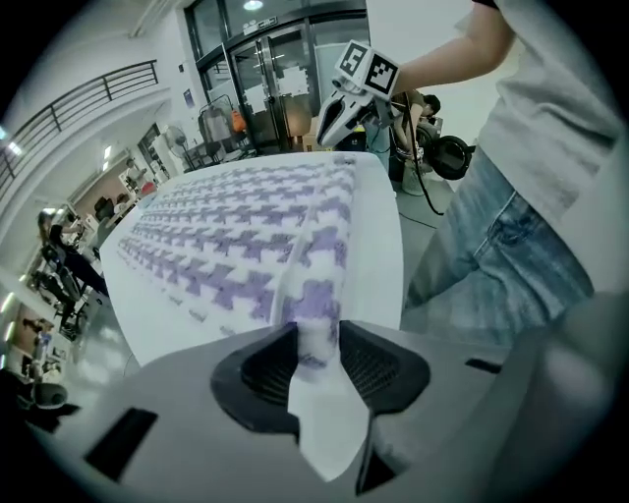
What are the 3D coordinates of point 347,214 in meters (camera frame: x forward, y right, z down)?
(0.163, 0.035, -0.044)

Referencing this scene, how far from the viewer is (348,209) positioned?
0.554 feet

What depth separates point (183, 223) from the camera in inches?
8.36

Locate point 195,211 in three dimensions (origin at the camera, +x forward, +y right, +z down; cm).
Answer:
(23.0, -22.5, -7.9)

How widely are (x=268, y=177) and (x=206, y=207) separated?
0.416 feet

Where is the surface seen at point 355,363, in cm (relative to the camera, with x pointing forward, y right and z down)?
(7.8, 2.4, 6.6)

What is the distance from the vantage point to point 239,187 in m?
0.26

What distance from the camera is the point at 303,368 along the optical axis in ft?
0.32

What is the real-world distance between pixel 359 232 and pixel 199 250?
195 millimetres

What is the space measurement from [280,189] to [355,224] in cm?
13.6

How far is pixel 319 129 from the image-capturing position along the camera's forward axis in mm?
233

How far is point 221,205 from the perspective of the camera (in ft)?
0.73

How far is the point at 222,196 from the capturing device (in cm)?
24.2

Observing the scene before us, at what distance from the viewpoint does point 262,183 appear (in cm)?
24.6

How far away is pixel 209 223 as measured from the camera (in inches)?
7.68
